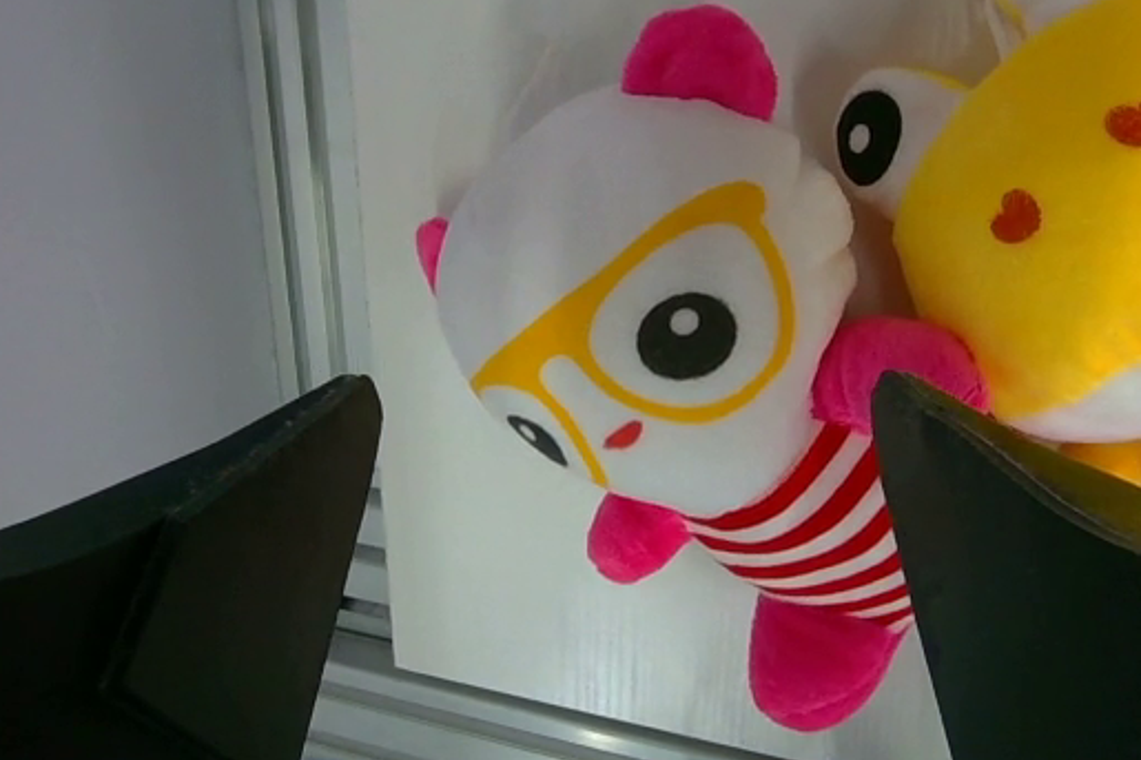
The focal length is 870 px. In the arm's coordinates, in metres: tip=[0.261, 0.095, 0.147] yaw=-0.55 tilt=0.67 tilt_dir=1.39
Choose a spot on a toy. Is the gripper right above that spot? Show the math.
Toy: at (641, 273)
Spot straight below the gripper: (679, 325)
Offset right in the image ≈ -0.009 m
Offset up in the image ≈ 0.011 m
Image right, in the arm's axes = (cos(yaw), sin(yaw)) = (cos(-0.55), sin(-0.55)) = (0.853, -0.523)
Image up, in the arm's axes = (-sin(yaw), cos(yaw)) = (0.523, 0.853)
Move = offset right · image right + offset up · image up = -0.009 · (0.853, -0.523) + 0.011 · (0.523, 0.853) = (-0.002, 0.014) m
Goal = tip + move = (0.261, 0.095) + (-0.002, 0.014) = (0.259, 0.109) m
Distance to move = √((-0.002)² + 0.014²) = 0.014 m
Lined up (within 0.02 m)? 0.014 < 0.02, so yes
